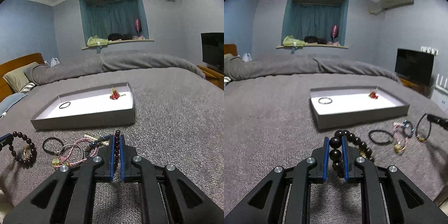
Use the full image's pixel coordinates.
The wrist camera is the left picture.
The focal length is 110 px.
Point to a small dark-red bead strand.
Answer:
[117,138]

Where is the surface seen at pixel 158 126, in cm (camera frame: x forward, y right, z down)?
(19.2, 9.1, 2.8)

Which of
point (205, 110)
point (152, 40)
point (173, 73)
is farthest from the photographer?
point (152, 40)

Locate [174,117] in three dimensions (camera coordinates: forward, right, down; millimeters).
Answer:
(202, 136, 11)

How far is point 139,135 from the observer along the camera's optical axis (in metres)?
0.186

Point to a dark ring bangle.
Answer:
[64, 105]

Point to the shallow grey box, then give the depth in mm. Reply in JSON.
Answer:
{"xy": [89, 122], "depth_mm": 221}

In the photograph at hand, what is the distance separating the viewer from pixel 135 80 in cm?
48.7

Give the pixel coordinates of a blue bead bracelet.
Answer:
(98,142)

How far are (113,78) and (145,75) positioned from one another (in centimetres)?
18.1

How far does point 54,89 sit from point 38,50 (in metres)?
1.719

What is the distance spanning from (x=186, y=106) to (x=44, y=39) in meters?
2.677

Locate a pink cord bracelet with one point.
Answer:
(73, 153)

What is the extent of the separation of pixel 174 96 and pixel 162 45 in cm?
229.1

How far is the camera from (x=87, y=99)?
1.264ft

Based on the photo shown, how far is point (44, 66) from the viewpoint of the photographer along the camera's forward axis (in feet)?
4.107

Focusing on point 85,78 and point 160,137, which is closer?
point 160,137

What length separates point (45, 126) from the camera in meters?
0.245

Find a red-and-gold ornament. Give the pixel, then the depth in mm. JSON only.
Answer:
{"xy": [114, 95], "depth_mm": 337}

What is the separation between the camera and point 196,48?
118.0 cm

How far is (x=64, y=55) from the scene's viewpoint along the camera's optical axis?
219.3cm

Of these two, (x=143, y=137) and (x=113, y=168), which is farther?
(x=143, y=137)

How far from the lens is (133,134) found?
0.193 meters
